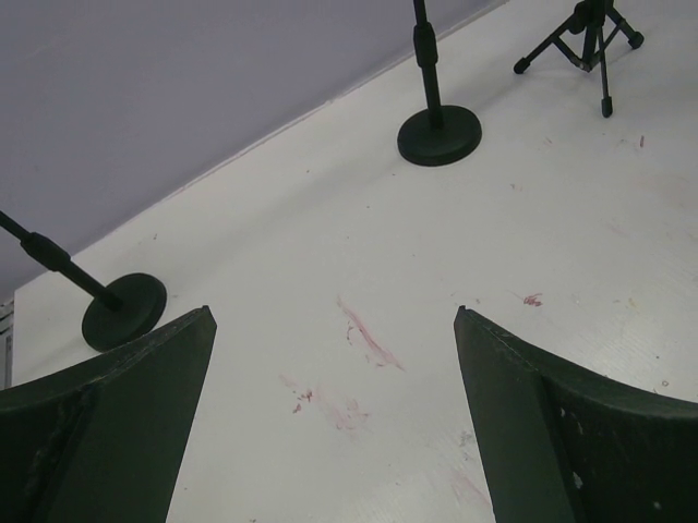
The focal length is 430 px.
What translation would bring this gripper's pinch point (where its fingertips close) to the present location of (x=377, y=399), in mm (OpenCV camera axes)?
(30, 101, 234)

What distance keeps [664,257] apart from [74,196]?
0.72m

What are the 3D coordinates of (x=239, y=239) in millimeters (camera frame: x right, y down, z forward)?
(-148, -36, 561)

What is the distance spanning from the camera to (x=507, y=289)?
1.355ft

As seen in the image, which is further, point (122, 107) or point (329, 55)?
point (329, 55)

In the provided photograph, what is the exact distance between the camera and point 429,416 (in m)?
0.36

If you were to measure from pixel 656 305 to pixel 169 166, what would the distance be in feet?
2.10

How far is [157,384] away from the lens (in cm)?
10.7

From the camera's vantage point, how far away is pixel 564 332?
372mm

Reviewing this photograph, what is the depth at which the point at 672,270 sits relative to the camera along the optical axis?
0.38 metres

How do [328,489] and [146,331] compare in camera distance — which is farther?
[146,331]

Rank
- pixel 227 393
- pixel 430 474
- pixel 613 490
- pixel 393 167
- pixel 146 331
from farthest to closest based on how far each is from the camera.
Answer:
1. pixel 393 167
2. pixel 146 331
3. pixel 227 393
4. pixel 430 474
5. pixel 613 490

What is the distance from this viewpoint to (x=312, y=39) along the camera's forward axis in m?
0.64

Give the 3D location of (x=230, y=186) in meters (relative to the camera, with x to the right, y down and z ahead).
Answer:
(-0.180, -0.119, 0.635)

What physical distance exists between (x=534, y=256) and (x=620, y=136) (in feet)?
0.65

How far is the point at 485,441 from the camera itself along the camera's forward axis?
0.12 m

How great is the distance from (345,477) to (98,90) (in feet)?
1.79

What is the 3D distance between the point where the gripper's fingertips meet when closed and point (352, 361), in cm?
27.3

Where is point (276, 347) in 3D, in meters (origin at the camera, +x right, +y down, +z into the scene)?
(-0.079, 0.084, 0.446)

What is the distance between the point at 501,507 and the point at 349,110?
64.2 centimetres

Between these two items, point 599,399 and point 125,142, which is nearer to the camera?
point 599,399

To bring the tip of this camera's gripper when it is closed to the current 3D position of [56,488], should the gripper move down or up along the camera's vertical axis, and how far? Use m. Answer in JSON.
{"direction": "down", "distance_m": 0.019}

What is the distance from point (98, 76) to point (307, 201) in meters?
0.30

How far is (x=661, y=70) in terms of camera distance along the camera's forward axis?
1.747ft

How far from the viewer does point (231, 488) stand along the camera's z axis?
0.37 metres

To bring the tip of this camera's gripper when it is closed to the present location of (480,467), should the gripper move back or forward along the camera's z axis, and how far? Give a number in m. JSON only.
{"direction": "forward", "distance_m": 0.180}

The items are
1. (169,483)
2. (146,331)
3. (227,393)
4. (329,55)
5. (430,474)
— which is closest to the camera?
(169,483)
